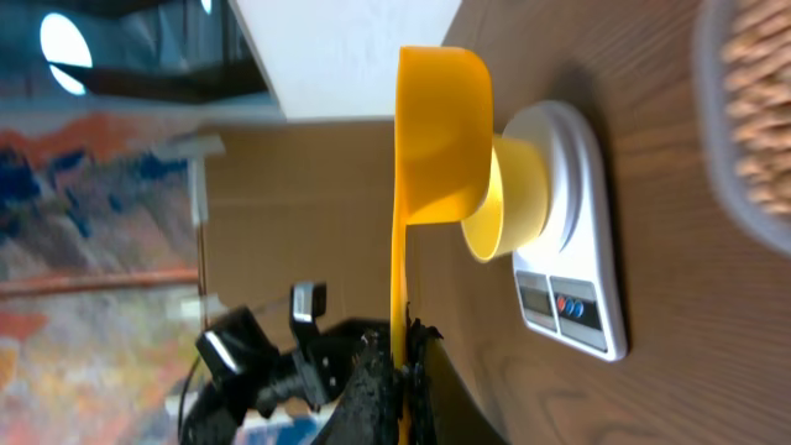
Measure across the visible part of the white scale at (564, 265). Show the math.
Real size: about 21.4 cm
Edge pixels: (543, 103), (575, 348)
Size in the image = sqrt((575 - 543)^2 + (348 - 103)^2) = 247 px
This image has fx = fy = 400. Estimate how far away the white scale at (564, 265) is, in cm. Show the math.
Depth = focal length * real size / size in the image = 400 * 21.4 / 247 = 34.7 cm
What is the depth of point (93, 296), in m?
1.084
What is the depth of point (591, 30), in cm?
32.1
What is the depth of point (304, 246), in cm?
113.2
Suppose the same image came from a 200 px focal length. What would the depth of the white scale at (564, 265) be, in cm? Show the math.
Depth = focal length * real size / size in the image = 200 * 21.4 / 247 = 17.3 cm
